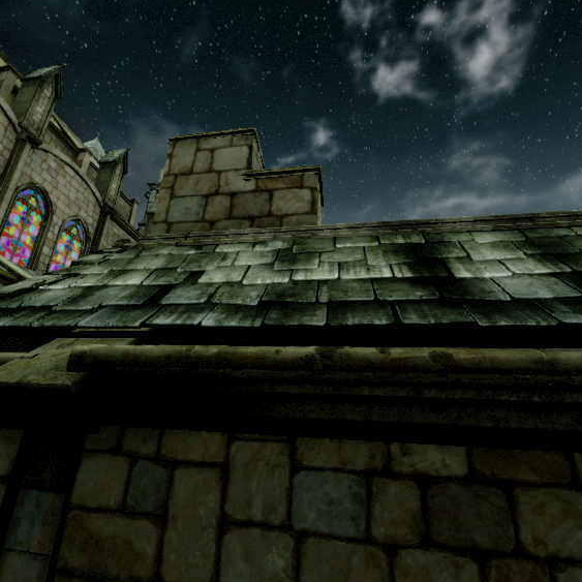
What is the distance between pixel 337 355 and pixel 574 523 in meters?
1.26

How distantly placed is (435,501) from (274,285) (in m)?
1.80

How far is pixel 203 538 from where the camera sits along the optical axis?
1.67 metres

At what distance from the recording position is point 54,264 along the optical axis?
28.0 metres

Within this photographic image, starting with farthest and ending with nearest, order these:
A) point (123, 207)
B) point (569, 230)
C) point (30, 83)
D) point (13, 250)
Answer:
point (123, 207) → point (30, 83) → point (13, 250) → point (569, 230)

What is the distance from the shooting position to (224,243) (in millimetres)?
3731

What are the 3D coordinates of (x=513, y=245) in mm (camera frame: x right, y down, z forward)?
(1984, -406, 3030)

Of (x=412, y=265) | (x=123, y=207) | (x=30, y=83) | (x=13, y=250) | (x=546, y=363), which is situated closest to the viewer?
(x=546, y=363)

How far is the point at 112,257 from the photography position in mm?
3723

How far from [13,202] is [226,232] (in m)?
17.3

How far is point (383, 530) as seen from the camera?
5.16 ft

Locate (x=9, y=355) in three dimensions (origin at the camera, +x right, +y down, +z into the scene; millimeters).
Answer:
(-1857, 423, 2119)

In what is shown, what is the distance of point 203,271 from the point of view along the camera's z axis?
3.22 m

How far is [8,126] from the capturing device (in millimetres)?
15400

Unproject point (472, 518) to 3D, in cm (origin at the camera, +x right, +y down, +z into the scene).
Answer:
(84, 106, 155)

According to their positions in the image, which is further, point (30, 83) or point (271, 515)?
point (30, 83)

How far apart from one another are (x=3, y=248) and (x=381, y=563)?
35.4 meters

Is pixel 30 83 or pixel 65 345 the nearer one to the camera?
pixel 65 345

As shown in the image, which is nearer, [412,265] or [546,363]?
[546,363]

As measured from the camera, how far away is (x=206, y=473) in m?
1.78

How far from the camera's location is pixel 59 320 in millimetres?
2468

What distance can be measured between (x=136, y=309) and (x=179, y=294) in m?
0.36

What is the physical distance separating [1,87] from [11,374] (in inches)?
950
